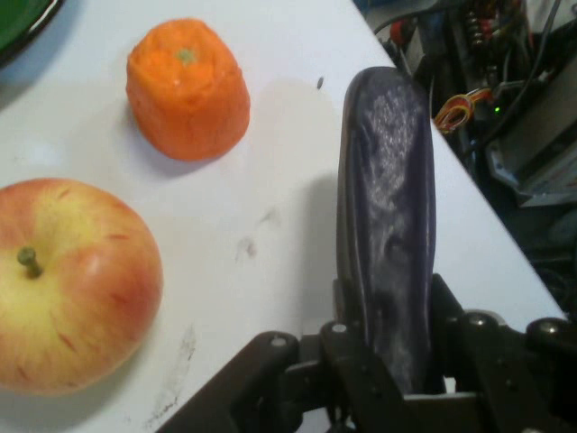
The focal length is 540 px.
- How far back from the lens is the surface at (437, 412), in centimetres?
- around 10.7cm
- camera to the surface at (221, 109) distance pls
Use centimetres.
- around 26.3cm
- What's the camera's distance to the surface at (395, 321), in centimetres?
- around 16.2cm
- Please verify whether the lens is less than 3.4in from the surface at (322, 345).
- no
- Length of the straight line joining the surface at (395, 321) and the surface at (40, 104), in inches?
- around 9.0in
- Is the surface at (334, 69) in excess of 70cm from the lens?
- no
